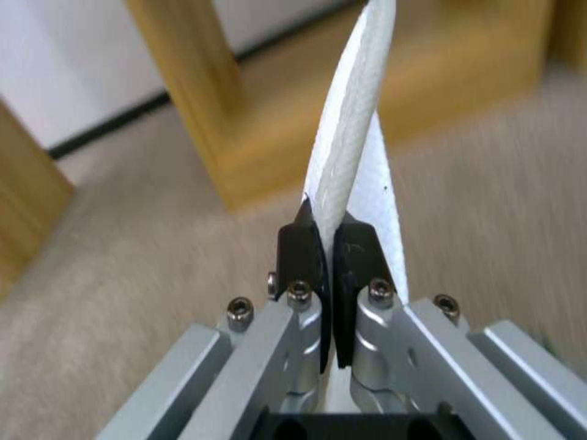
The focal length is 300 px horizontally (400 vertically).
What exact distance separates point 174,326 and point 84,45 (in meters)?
1.00

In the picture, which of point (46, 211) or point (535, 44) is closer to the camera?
point (535, 44)

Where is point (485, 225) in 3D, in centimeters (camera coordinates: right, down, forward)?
(26.6, 0.6, 41.1)

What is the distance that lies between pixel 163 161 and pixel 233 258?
1.532 ft

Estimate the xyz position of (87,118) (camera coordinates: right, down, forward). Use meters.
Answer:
(-0.844, -0.310, 1.203)

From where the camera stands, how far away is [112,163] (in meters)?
1.02

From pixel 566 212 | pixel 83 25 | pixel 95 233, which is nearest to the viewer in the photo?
pixel 566 212

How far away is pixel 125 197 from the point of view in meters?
0.83

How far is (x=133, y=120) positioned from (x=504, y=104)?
1.22m

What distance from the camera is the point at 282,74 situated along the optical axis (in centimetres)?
69.5

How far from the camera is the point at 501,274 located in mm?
369

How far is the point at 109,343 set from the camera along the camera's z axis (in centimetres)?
52.6

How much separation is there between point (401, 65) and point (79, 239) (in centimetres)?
84.5

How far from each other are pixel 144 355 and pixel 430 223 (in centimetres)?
47.9

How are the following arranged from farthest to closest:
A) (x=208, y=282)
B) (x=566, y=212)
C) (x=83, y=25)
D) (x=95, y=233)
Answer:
(x=83, y=25) → (x=95, y=233) → (x=208, y=282) → (x=566, y=212)

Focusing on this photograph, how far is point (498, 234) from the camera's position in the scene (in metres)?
0.40

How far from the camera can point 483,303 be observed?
35.8cm

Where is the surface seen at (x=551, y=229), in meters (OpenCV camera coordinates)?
(0.330, 0.009, 0.377)

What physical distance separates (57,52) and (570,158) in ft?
4.81

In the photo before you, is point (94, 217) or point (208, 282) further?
point (94, 217)

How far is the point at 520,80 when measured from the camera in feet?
1.67

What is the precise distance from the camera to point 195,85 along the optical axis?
1.915 ft

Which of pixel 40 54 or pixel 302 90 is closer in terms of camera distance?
pixel 302 90
